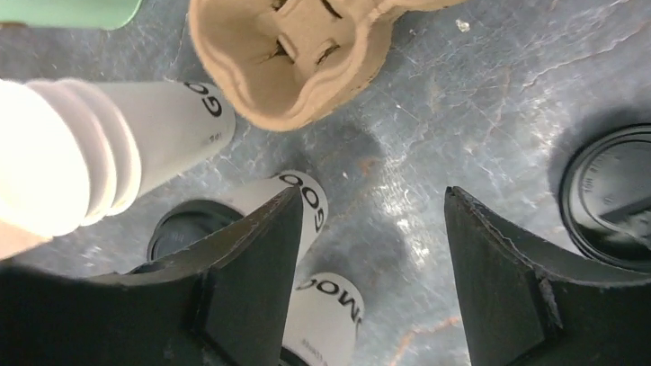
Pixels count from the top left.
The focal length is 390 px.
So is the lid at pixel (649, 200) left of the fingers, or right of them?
right
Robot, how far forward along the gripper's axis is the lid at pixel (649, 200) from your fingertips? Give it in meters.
~0.042 meters
